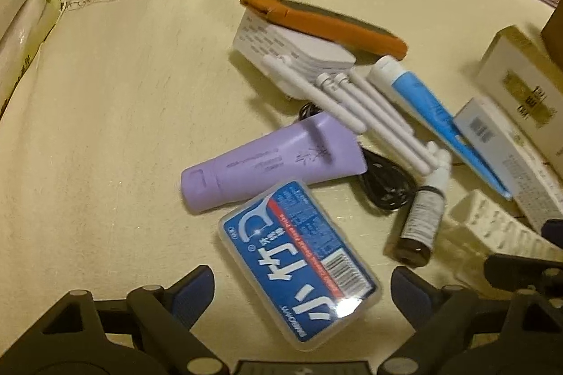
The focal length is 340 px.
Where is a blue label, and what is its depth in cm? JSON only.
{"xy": [308, 273], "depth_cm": 16.5}
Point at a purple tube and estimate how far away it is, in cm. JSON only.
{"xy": [313, 150], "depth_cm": 20.3}
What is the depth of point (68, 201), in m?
0.207
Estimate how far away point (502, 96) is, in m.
0.255
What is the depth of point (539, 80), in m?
0.211
